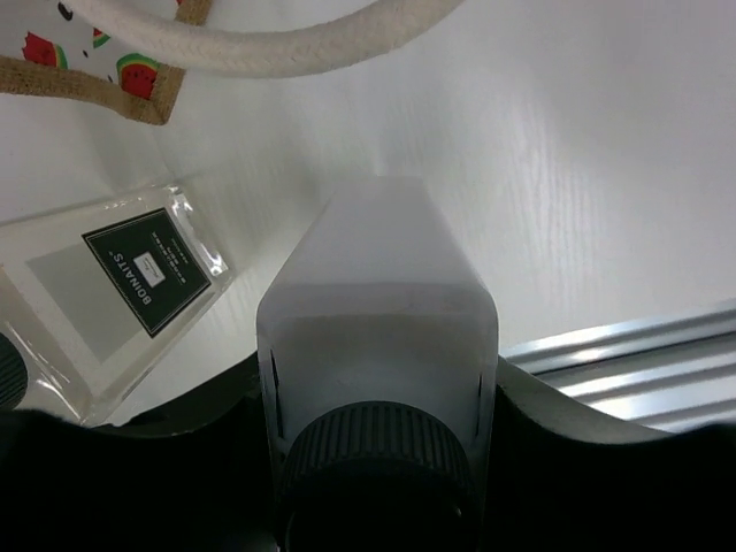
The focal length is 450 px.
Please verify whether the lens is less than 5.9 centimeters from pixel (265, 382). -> Nope.
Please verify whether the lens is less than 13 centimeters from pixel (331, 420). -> Yep.
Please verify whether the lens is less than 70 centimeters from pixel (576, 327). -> Yep.
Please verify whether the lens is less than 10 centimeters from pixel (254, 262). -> Nope.
